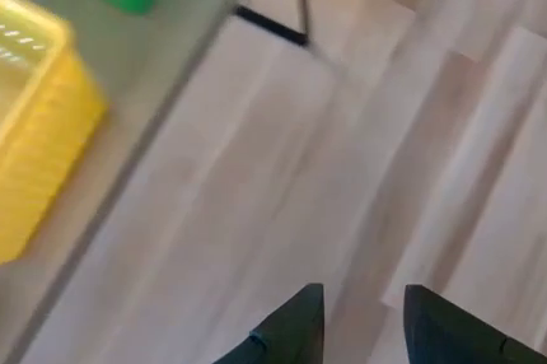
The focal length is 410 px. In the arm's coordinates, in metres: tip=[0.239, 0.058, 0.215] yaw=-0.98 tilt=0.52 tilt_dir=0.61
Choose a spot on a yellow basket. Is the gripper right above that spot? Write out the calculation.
Yellow basket: pixel (1, 64)
Where the gripper would land: (350, 304)
Gap right in the picture ≈ -0.184 m
Gap up in the picture ≈ 0.124 m
Picture right, in the arm's axes = (cos(yaw), sin(yaw)) = (cos(-0.98), sin(-0.98)) = (0.557, -0.830)
Picture up, in the arm's axes = (-sin(yaw), cos(yaw)) = (0.830, 0.557)
Move = gap right * picture right + gap up * picture up = -0.184 * (0.557, -0.830) + 0.124 * (0.830, 0.557) = (0.000, 0.222) m
New position = tip + move = (0.239, 0.058) + (0.000, 0.222) = (0.239, 0.280) m
Length of the move = sqrt(0.000^2 + 0.222^2) = 0.222 m
Lined up (within 0.02 m)? 0.222 >= 0.02, so no
